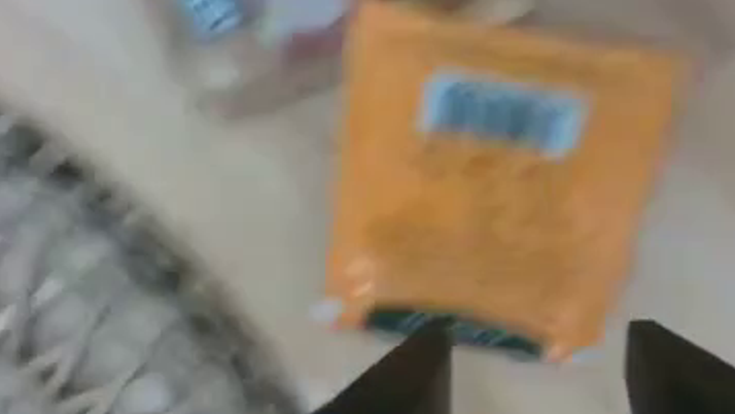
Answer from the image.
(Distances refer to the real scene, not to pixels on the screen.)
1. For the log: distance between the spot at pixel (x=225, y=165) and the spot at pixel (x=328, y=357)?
Around 55mm, point to point.
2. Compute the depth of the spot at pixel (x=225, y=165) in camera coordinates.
Roughly 163mm.
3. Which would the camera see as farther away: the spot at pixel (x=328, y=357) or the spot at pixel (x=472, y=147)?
The spot at pixel (x=328, y=357), it's more distant.
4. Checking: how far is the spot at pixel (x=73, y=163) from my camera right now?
172mm.
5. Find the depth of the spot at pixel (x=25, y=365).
The spot at pixel (x=25, y=365) sits about 201mm away.
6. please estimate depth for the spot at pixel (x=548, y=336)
That's 152mm.
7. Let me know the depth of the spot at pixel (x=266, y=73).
Depth: 151mm.
